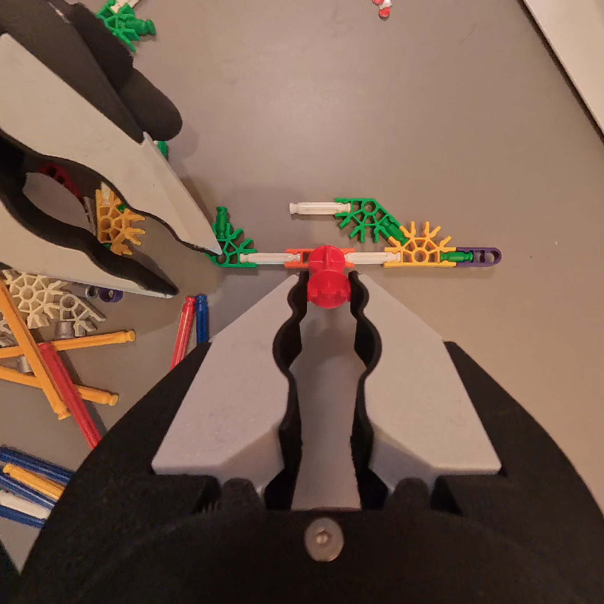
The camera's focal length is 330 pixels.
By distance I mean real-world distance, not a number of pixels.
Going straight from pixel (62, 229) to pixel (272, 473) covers 138mm.
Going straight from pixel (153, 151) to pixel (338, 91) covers 111mm.
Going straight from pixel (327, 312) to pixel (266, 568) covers 145mm.
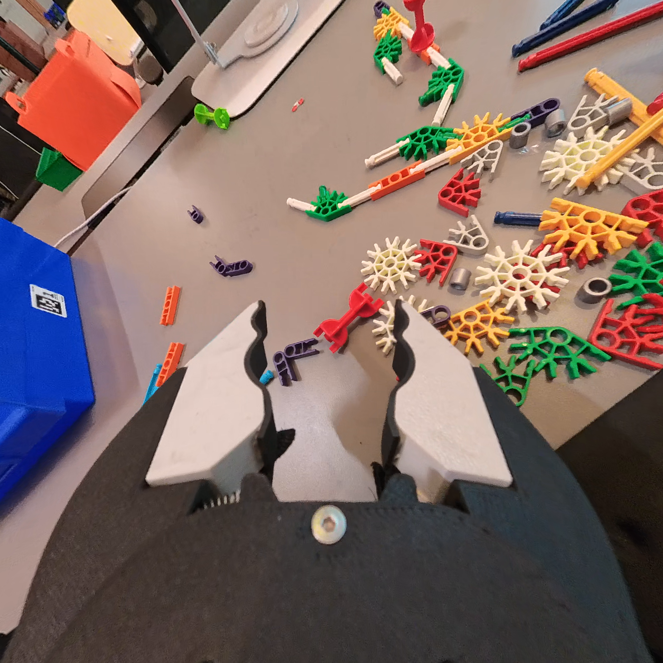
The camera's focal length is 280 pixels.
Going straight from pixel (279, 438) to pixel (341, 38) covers 377mm.
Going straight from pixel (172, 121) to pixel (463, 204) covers 431mm.
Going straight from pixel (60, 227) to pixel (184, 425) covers 579mm.
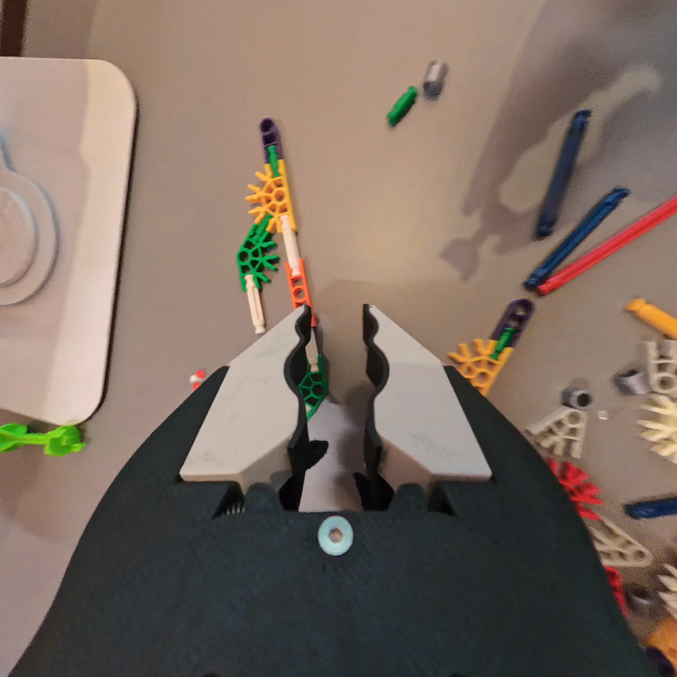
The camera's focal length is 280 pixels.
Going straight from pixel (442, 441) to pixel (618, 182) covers 154mm.
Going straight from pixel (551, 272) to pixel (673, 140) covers 74mm.
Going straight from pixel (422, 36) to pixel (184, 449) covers 208mm.
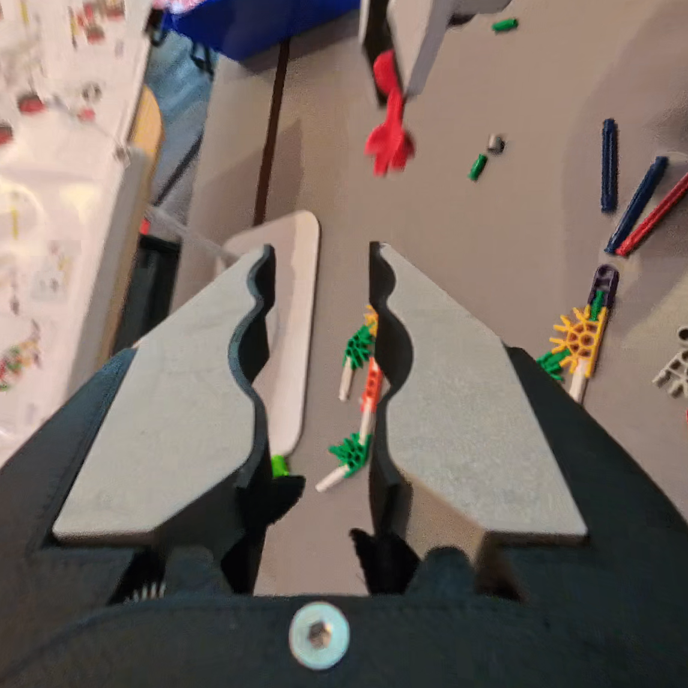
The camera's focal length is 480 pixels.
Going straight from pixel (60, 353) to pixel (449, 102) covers 334mm.
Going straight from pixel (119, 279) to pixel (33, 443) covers 292mm.
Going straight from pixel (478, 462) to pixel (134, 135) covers 368mm.
